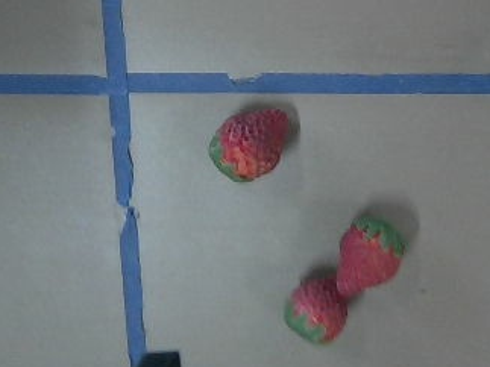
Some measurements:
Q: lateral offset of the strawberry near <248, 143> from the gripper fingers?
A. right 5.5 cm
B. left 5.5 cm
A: B
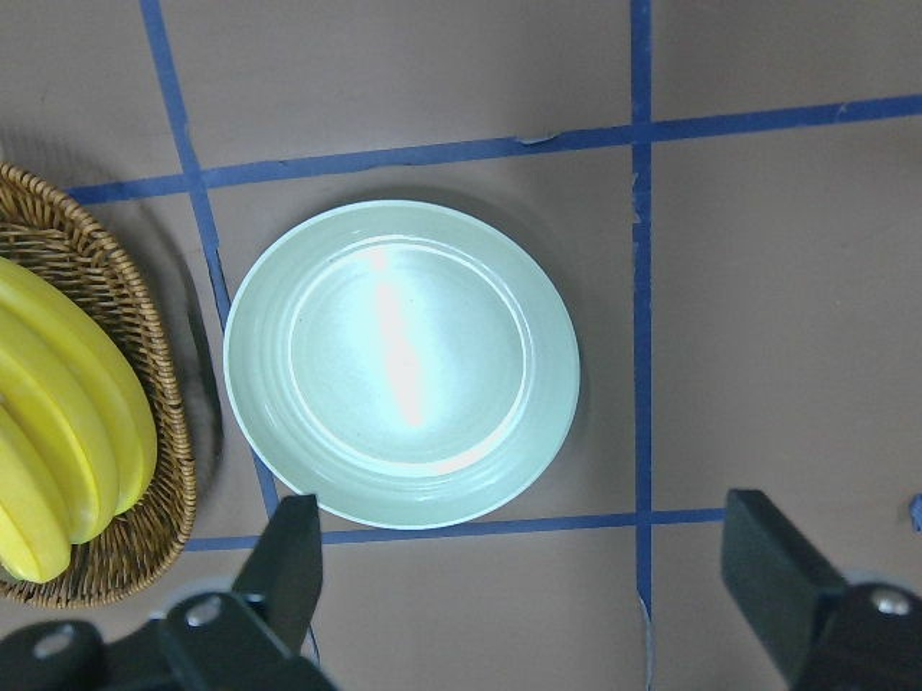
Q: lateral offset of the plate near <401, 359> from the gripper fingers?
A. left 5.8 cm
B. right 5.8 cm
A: A
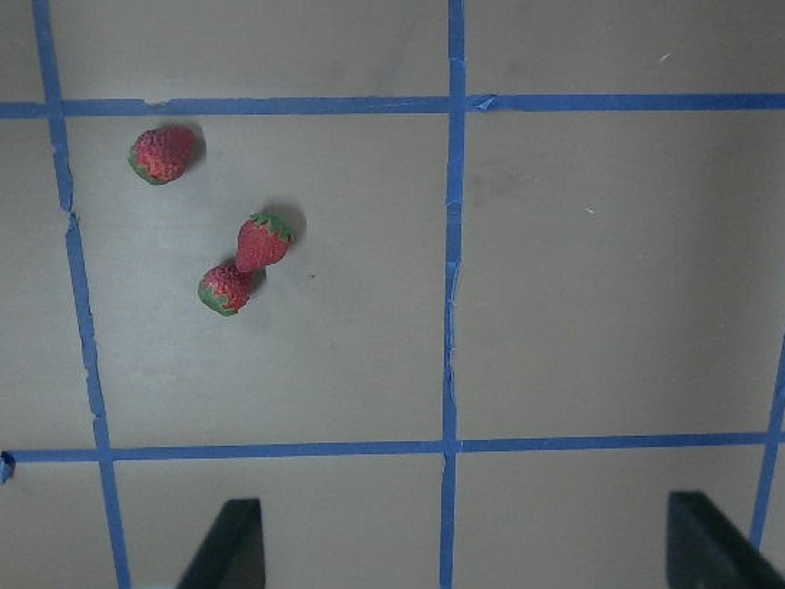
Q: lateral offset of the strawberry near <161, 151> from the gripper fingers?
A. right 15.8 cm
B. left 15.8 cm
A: B
